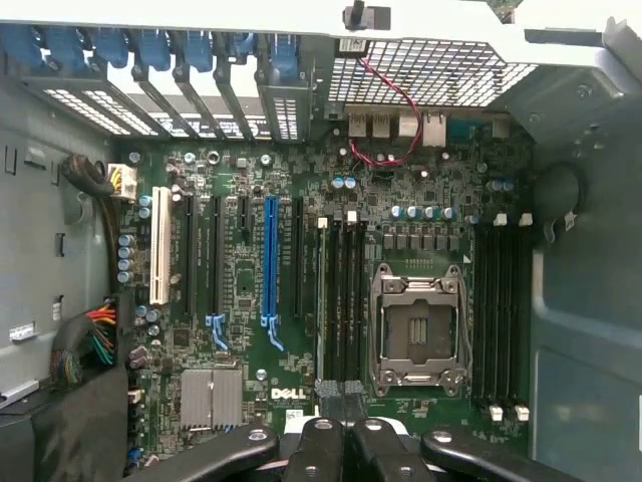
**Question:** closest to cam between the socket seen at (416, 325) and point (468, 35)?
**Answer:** point (468, 35)

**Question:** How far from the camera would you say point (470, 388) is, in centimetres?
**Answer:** 31.4cm

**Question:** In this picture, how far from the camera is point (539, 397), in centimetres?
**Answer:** 30.5cm

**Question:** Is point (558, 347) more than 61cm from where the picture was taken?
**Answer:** nope

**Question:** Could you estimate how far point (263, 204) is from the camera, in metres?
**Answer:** 0.309m

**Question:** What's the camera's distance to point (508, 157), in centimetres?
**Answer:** 31.9cm

